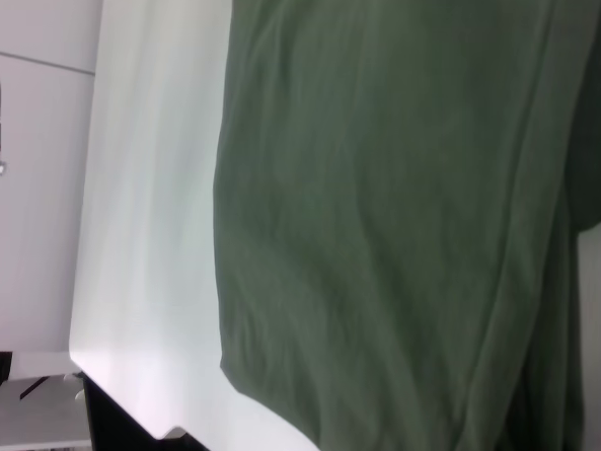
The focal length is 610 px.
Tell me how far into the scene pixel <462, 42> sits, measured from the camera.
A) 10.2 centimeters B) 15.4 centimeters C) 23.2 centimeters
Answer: C) 23.2 centimeters
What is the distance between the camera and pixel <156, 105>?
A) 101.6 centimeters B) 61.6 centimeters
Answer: B) 61.6 centimeters
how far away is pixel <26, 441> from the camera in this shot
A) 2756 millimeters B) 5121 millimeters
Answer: A) 2756 millimeters
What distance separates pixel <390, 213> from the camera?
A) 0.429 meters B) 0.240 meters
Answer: B) 0.240 meters
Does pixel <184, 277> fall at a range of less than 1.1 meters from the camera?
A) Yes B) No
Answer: A) Yes
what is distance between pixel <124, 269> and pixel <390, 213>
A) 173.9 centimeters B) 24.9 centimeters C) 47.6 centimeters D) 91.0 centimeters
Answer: C) 47.6 centimeters
